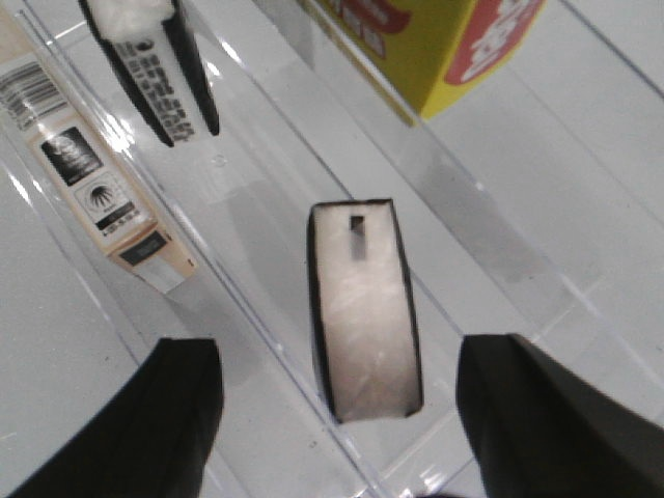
**Question:** i need the depth for the surface at (x=507, y=135)
(Unit: inches) No need to be exact.
**Answer:** 12in.

**Question:** Camera-to-surface at (x=186, y=372) range? (Unit: inches) No need to be exact.
**Answer:** 4in.

**Question:** the depth at the surface at (x=62, y=188)? (Unit: inches) No need to be exact.
**Answer:** 8in.

**Question:** For this image, determine the depth of the surface at (x=592, y=213). (Unit: inches) No need to be exact.
**Answer:** 12in.

**Question:** What is the distance between the surface at (x=62, y=188) and the surface at (x=279, y=330), measured point to point? (Unit: inches) No need to be exact.
**Answer:** 5in.

**Question:** How far away does the surface at (x=279, y=330) sit from the point where this was shot? (Unit: inches) No need to be exact.
**Answer:** 11in.

**Question:** The surface at (x=443, y=423) is how far from the camera? (Unit: inches) No need to be exact.
**Answer:** 10in.

